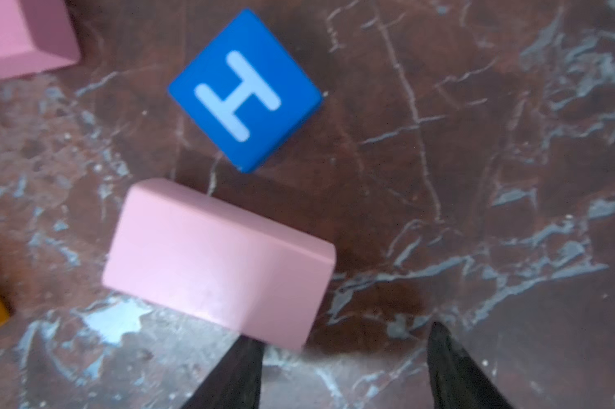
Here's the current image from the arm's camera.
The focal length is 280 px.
Query: Compute the depth of the pink block at [217, 263] in camera coordinates. No need to be exact. Tell me briefly.
Result: The pink block at [217, 263] sits about 3 inches away.
Query: Guess how far the blue cube at [244, 90] is from the lens. No need to be exact. Tell me briefly.
Result: About 3 inches.
Query: would the blue cube at [244, 90] be more than 0.58 inches across
Answer yes or no.
Result: Yes
